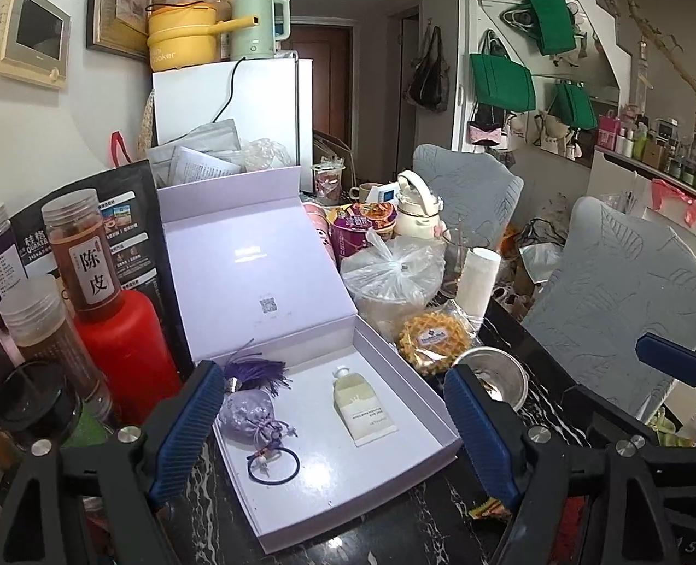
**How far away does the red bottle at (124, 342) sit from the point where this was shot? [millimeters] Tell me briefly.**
258 millimeters, roughly.

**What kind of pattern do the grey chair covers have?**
They have a leaf-like pattern.

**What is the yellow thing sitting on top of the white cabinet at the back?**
It is a yellow cooking pot with a long handle.

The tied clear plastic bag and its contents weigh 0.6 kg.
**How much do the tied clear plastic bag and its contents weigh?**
0.6 kg

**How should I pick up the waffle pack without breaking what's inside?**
Hold it gently by the edges of its wrapper and avoid squeezing the middle.

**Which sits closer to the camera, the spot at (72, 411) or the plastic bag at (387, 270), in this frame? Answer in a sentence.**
The spot at (72, 411) is nearer the lens.

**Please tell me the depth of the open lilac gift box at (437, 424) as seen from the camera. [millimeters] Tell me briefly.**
337 millimeters or so.

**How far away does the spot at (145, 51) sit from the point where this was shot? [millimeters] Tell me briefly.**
Depth: 731 millimeters.

